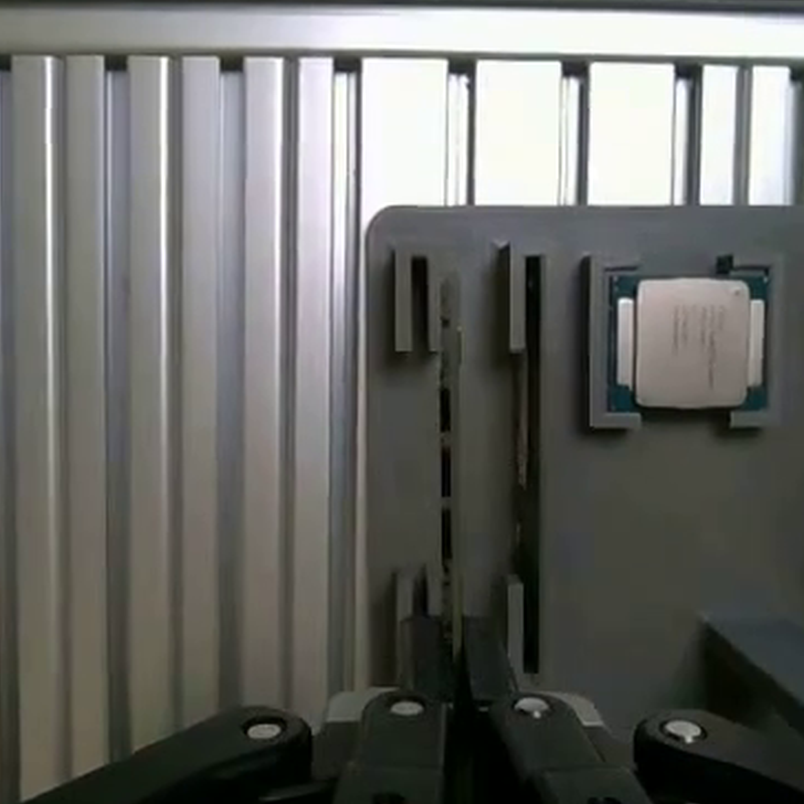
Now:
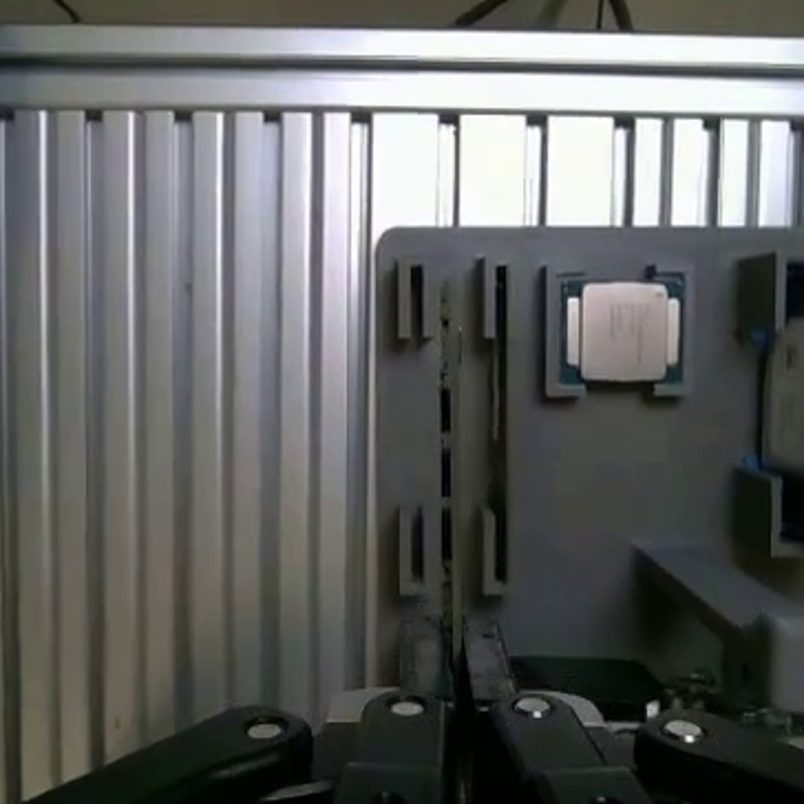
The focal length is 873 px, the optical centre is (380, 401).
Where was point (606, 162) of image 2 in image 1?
[664, 122]
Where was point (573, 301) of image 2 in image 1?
[625, 303]
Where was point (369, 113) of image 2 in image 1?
[358, 59]
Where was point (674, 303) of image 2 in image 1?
[758, 306]
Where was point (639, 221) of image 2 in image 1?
[707, 199]
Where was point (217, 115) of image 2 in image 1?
[160, 62]
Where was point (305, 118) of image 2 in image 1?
[275, 64]
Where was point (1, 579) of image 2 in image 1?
out of view
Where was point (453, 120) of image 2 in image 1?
[467, 68]
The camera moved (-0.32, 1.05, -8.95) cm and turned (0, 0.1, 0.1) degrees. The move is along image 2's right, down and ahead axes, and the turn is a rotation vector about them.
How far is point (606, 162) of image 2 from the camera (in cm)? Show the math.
Same point in image 1: (664, 122)
Lens distortion: small
Without the rotation = (664, 122) rotated by (0, -0.1, -0.1) degrees = (662, 122)
Shift in x = 662 - 606 = 56 px
Pixels from centre = 662 - 380 = 282 px
Depth = (focal length * move right - pixels from centre * move ahead) / shift = (873 * (-0.32) - 282 * (-8.95)) / 56 = (-279.36 - (-2523.9)) / 56 = 2244.54 / 56 = 40.1 cm
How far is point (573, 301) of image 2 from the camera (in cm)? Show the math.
Same point in image 1: (625, 303)
Lens distortion: small
Without the rotation = (625, 303) rotated by (0, -0.1, -0.1) degrees = (623, 303)
Shift in x = 623 - 573 = 50 px
Pixels from centre = 623 - 380 = 243 px
Depth = (focal length * move right - pixels from centre * move ahead) / shift = (873 * (-0.32) - 243 * (-8.95)) / 50 = (-279.36 - (-2174.85)) / 50 = 1895.49 / 50 = 37.9 cm
